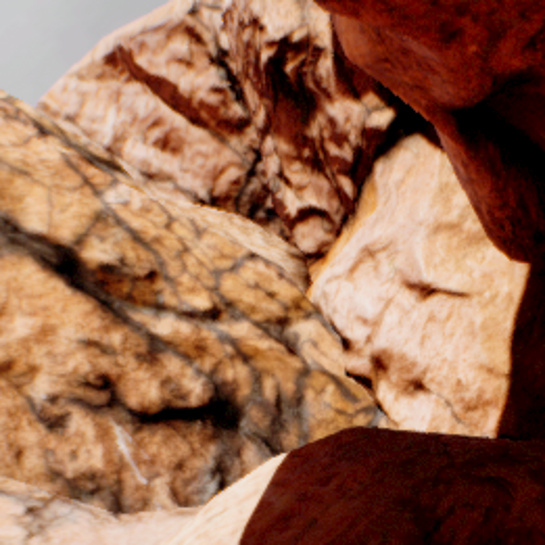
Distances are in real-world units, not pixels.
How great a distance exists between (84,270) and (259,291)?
16.6 ft

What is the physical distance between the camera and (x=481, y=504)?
304 cm

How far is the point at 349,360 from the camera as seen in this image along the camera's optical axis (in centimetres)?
2048

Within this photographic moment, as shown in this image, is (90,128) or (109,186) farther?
(90,128)

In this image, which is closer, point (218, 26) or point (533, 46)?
point (533, 46)

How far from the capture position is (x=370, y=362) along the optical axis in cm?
2016

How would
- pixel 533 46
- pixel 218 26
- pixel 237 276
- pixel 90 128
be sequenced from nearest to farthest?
pixel 533 46
pixel 237 276
pixel 218 26
pixel 90 128

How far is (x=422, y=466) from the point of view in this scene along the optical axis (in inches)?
126

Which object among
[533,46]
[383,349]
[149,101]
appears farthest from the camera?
[149,101]

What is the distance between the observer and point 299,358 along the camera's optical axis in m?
20.0

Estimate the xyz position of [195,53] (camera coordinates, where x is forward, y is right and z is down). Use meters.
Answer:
(35.48, -3.07, -9.66)

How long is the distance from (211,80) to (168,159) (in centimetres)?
539

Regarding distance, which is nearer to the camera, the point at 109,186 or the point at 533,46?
the point at 533,46

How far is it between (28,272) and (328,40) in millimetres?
12327

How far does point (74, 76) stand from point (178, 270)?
25.7 metres

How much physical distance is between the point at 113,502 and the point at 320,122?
1477 cm

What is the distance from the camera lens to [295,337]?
20623mm

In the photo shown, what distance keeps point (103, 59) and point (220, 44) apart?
30.2ft

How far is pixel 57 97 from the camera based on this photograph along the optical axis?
142 ft

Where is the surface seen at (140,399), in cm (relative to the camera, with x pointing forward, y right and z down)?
(1705, -310, 321)

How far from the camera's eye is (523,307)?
18.3 metres

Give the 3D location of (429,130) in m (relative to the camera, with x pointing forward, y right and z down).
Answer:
(22.11, 5.09, -4.38)

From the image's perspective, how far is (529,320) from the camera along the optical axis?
1805cm
